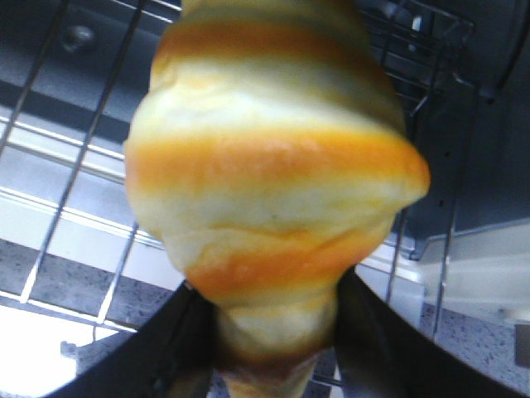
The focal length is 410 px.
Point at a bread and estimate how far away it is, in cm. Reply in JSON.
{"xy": [273, 166], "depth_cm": 8.3}
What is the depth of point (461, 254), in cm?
16.1
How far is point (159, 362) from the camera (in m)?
0.07
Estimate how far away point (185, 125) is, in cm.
8.8
